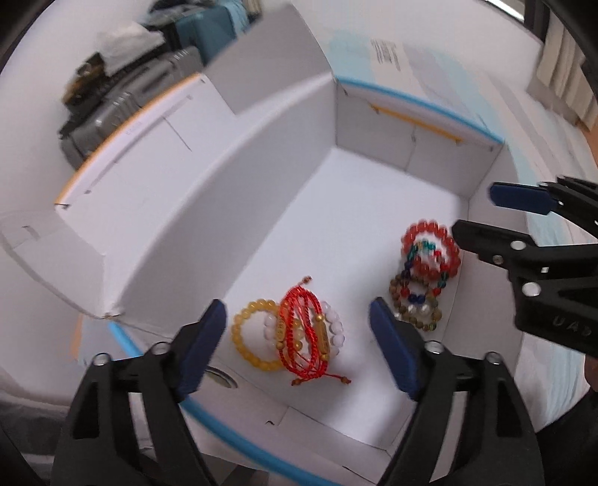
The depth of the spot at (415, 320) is 18.8 cm.
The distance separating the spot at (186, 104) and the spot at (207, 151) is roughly 10.0 cm.
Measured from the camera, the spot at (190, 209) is 14.4 cm away.
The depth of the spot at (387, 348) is 8.7 cm.
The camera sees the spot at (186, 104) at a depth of 30.5 cm.
